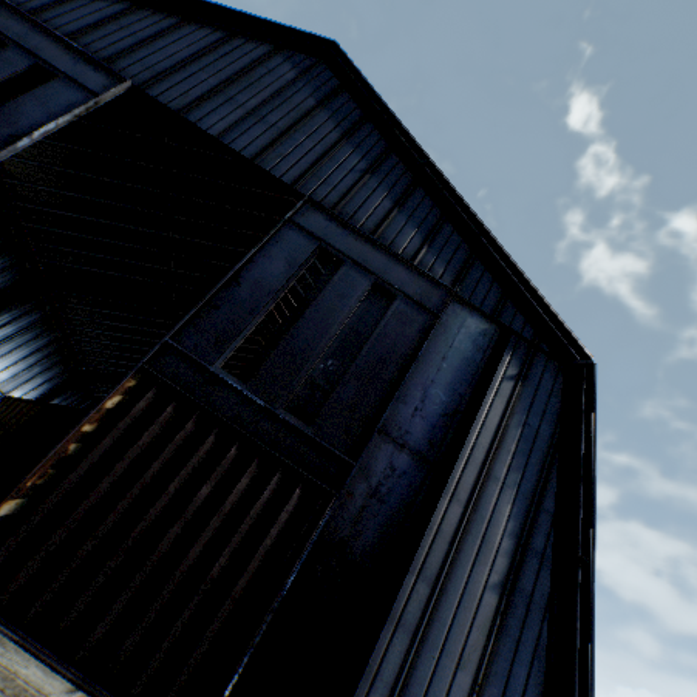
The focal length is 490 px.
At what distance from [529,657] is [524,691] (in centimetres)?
55

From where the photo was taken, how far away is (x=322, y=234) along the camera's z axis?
12.4 m

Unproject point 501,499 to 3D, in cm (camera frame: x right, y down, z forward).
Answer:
(328, 322, 1053)

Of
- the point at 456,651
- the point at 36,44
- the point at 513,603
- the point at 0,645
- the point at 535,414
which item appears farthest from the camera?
the point at 36,44

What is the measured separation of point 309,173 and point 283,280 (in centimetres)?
390

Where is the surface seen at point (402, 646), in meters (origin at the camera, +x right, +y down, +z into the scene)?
(0.97, 5.21, 8.71)

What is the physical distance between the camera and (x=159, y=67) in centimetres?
1397

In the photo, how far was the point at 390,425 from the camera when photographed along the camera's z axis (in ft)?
34.8

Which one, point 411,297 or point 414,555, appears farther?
point 411,297

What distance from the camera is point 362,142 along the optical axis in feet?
48.6

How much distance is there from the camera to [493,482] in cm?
1067

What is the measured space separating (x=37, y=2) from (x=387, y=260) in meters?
12.4

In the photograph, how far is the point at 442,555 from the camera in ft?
31.6

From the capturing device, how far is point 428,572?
9.42 metres

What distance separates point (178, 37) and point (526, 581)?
17151mm

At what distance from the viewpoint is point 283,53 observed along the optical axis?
15.8 meters

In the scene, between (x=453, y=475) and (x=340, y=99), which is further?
(x=340, y=99)

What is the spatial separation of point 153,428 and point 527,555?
25.6 ft

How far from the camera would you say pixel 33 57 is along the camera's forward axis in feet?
41.5

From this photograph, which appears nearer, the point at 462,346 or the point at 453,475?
the point at 453,475

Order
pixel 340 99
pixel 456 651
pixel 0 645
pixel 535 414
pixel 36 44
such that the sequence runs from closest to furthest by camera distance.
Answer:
pixel 0 645 < pixel 456 651 < pixel 535 414 < pixel 36 44 < pixel 340 99

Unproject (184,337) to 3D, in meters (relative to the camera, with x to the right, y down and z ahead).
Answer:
(-3.32, -0.22, 10.14)

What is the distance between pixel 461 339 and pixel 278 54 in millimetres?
11026
